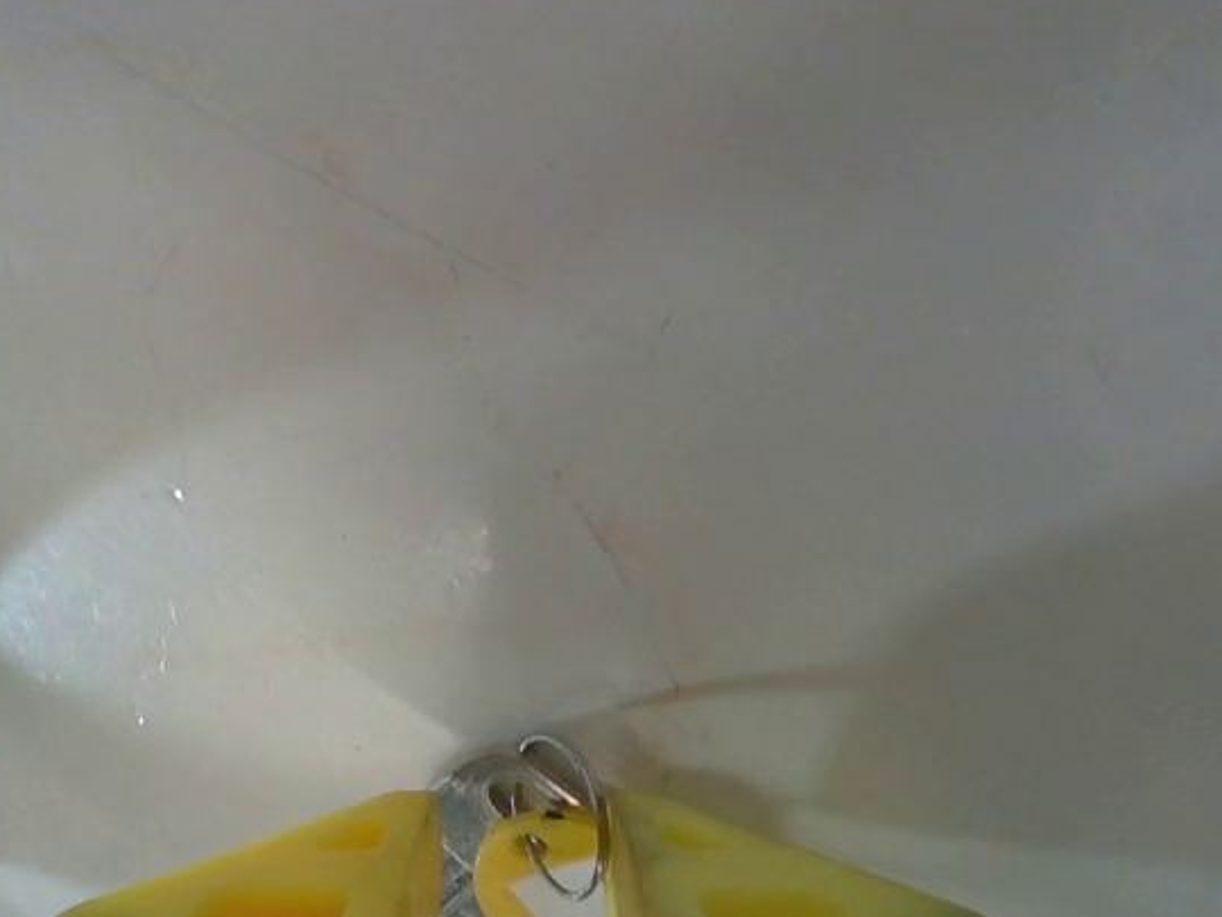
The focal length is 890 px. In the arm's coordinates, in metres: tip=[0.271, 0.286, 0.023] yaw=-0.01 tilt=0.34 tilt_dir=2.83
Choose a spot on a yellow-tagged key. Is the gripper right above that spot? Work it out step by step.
Yellow-tagged key: pixel (485, 838)
Going straight down, the gripper lands at: (548, 784)
Gap right in the image ≈ -0.008 m
Gap up in the image ≈ -0.010 m
Image right, in the arm's axes = (cos(yaw), sin(yaw)) = (cos(-0.01), sin(-0.01)) = (1.000, -0.010)
Image up, in the arm's axes = (-sin(yaw), cos(yaw)) = (0.010, 1.000)
Move = gap right × image right + gap up × image up = -0.008 × (1.000, -0.010) + (-0.010) × (0.010, 1.000) = (-0.008, -0.010) m
Goal = tip + move = (0.271, 0.286) + (-0.008, -0.010) = (0.263, 0.276) m
Distance to move = √((-0.008)² + (-0.010)²) = 0.013 m
Lined up (within 0.02 m)? 0.013 < 0.02, so yes
